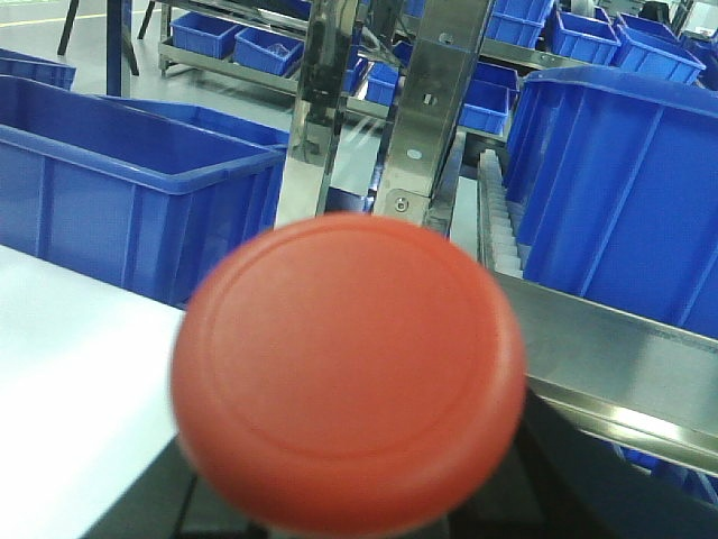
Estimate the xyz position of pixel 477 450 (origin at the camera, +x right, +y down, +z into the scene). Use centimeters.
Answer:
(1.4, 2.4, 6.5)

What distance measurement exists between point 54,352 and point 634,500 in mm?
495

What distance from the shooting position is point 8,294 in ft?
1.70

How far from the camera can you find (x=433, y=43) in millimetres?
450

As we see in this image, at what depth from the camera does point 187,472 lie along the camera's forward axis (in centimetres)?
8.4

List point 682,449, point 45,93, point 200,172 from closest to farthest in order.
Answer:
point 682,449
point 200,172
point 45,93

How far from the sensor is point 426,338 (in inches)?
2.92

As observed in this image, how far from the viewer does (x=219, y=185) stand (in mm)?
640

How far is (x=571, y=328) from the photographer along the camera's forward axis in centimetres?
38.2

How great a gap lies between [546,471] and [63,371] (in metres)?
0.46

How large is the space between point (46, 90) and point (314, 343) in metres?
1.00

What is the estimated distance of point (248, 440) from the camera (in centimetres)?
6.6

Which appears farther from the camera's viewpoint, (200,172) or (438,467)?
(200,172)

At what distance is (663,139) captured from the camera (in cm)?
34.6

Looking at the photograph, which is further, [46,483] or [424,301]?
[46,483]

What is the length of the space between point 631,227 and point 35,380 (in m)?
0.45

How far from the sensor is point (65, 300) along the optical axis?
0.53 metres

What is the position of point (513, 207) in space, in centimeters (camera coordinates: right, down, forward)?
(18.4, -5.2, 65.6)

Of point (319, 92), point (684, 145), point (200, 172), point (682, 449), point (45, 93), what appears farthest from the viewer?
point (45, 93)

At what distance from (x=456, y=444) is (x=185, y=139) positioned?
0.87 m

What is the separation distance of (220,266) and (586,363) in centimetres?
35.9

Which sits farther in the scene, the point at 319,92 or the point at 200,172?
the point at 200,172

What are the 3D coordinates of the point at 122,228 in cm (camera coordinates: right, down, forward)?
(-24.0, -2.3, 56.9)
